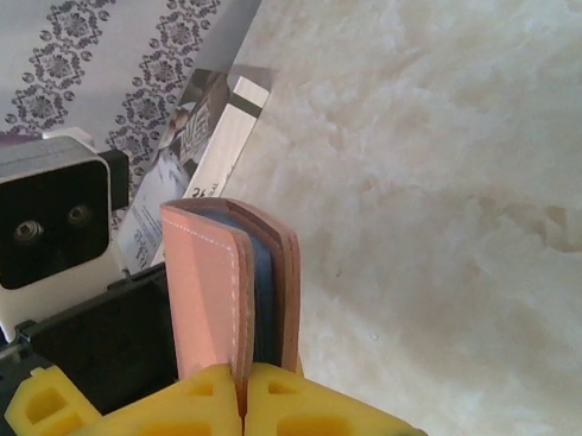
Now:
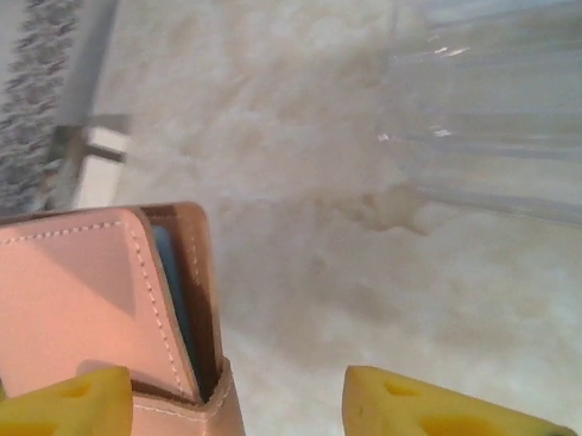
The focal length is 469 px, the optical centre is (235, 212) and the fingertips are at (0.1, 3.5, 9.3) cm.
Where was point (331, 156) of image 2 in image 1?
[516, 155]
